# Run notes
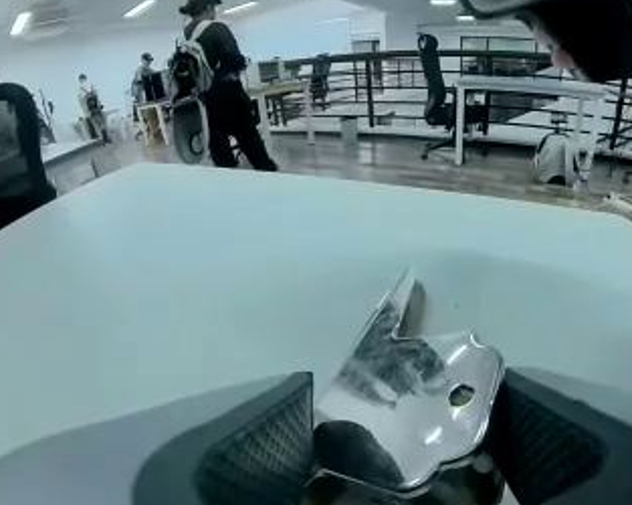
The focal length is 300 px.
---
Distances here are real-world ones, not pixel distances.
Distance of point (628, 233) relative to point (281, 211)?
319 millimetres
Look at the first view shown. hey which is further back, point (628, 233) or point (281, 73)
Point (281, 73)
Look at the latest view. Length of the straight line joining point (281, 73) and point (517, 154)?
2594 millimetres
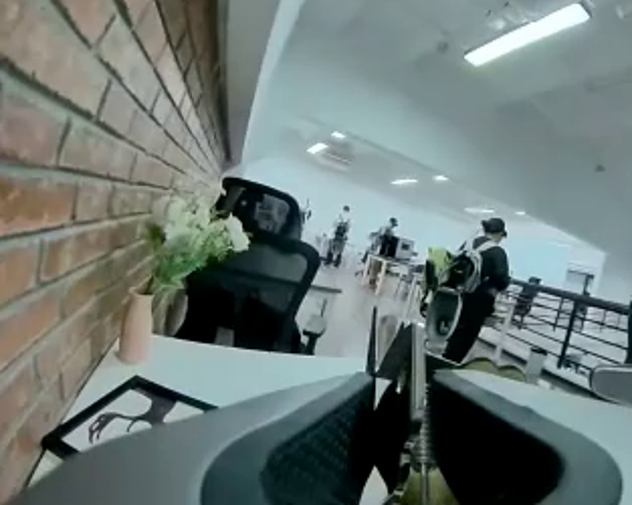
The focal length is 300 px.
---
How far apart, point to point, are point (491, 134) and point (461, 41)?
1413 millimetres
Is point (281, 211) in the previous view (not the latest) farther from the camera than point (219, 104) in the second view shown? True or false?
False
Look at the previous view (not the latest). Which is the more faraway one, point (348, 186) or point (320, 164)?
Point (320, 164)
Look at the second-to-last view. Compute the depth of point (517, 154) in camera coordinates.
2329 millimetres
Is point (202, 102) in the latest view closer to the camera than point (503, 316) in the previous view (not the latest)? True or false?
False
